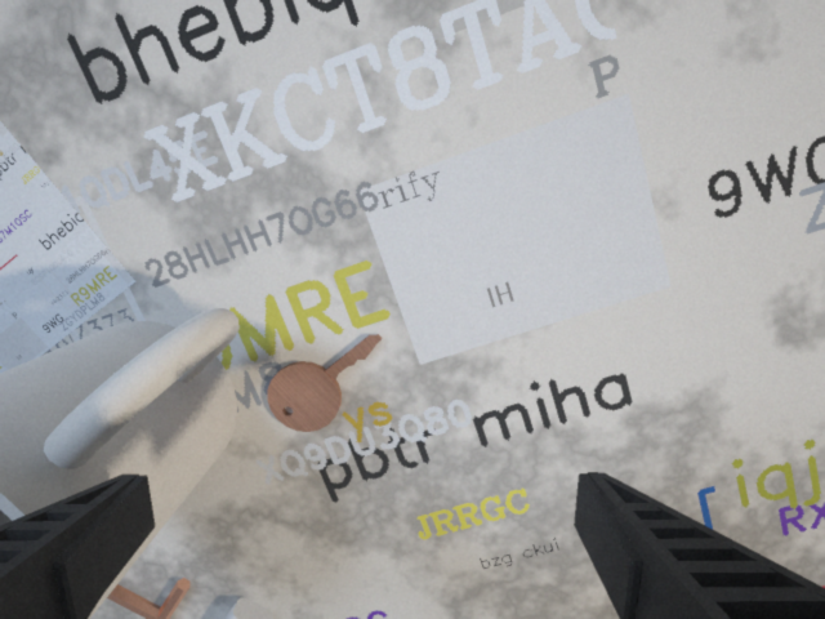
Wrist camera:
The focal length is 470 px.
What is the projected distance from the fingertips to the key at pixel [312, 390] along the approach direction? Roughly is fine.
About 78mm.
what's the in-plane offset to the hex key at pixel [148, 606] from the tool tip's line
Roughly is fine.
It needs 104mm to the left and 112mm down.
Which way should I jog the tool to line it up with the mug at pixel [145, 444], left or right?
Left, I think.
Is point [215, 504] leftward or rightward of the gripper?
For point [215, 504], it's left.
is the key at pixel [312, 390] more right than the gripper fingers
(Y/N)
N.
